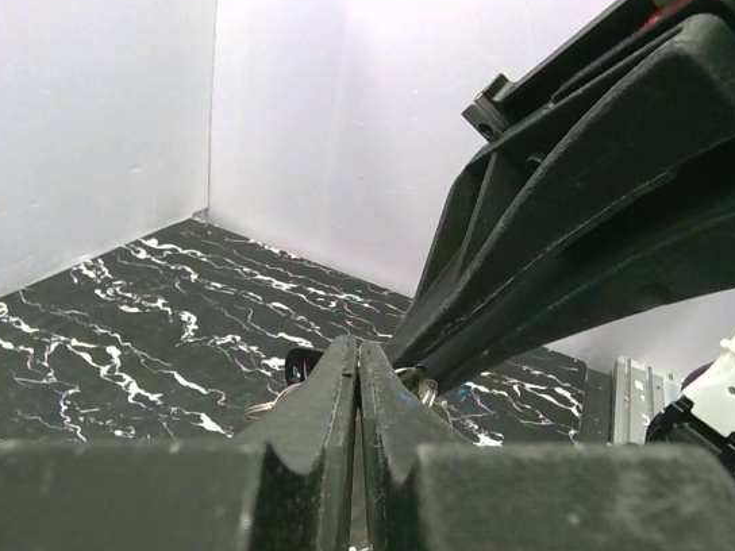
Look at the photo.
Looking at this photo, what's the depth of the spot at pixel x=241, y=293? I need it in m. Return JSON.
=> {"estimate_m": 0.759}
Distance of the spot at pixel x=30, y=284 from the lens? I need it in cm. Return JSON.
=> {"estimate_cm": 68.9}
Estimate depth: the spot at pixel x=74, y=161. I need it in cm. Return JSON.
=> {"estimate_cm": 70.3}
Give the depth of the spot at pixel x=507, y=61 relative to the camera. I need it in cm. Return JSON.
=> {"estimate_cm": 67.8}
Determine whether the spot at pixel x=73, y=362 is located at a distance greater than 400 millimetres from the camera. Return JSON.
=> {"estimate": true}
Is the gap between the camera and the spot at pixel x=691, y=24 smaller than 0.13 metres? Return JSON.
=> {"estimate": true}
